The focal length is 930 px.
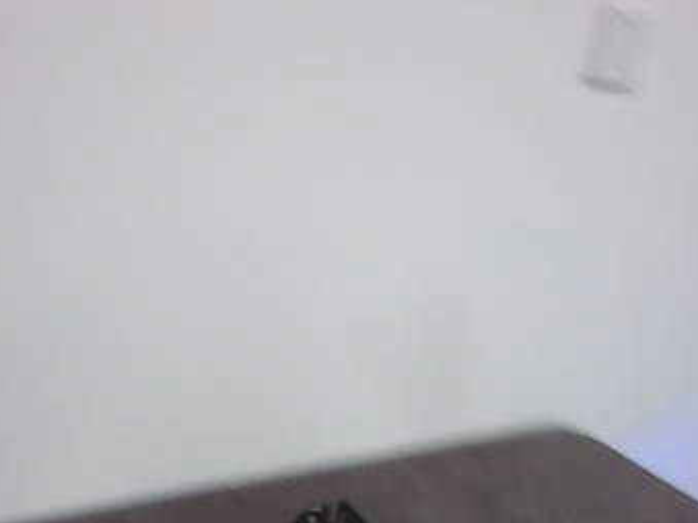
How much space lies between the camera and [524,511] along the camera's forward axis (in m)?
1.030

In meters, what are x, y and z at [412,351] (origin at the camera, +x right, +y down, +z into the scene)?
(0.075, 0.105, 1.086)

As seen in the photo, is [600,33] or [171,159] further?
[600,33]

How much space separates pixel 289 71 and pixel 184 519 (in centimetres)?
44.2

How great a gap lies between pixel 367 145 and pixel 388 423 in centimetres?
34.9

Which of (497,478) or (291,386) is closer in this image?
(291,386)

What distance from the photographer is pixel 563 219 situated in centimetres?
114.7

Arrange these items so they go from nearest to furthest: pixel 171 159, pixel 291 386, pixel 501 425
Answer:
pixel 171 159, pixel 291 386, pixel 501 425

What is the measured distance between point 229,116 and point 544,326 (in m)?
0.549

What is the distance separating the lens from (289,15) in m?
0.849

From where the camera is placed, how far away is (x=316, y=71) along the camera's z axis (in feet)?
2.897

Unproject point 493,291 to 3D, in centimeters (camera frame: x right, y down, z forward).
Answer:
(17.3, 3.6, 112.5)

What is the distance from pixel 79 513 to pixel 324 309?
12.67 inches

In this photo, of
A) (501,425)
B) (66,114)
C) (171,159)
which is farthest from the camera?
(501,425)

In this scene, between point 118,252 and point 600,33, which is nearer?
point 118,252

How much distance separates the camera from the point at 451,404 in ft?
3.803

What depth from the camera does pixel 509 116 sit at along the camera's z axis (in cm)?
103.7

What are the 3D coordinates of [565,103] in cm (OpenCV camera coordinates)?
(24.2, -17.5, 107.8)

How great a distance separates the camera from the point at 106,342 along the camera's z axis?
0.858 meters

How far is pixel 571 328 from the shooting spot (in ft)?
4.058

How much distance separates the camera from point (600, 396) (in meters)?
1.337

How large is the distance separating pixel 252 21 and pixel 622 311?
2.308ft

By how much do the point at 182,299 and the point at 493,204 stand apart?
385 millimetres
